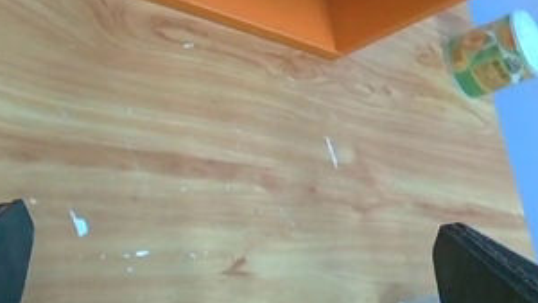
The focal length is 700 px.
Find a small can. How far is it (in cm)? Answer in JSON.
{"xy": [499, 54], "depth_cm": 75.0}
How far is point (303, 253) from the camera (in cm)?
48.9
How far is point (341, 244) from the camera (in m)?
0.526
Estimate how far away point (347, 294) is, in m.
0.511
